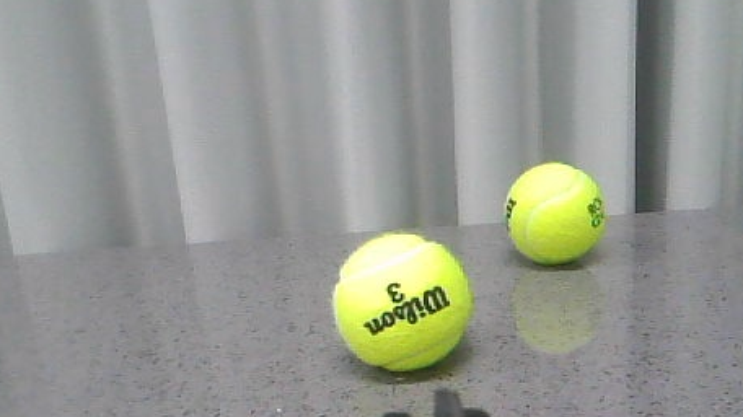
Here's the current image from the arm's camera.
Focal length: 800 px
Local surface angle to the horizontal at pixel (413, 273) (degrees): 45
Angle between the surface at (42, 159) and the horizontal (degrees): 89
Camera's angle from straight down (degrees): 77
